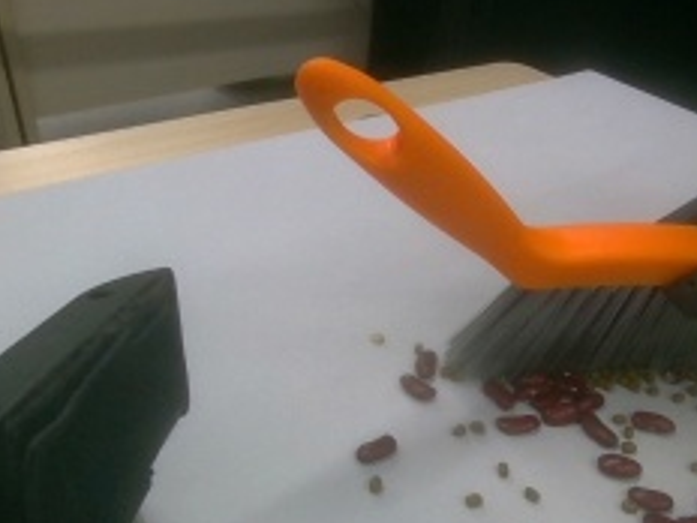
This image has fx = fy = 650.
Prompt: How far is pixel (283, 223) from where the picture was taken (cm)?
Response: 36.9

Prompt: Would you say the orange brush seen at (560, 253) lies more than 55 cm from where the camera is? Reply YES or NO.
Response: NO

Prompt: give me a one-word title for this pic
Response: Sweeping

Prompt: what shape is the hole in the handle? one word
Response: Oval

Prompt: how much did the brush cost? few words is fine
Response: Can't tell from the photo

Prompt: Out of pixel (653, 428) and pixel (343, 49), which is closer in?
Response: pixel (653, 428)

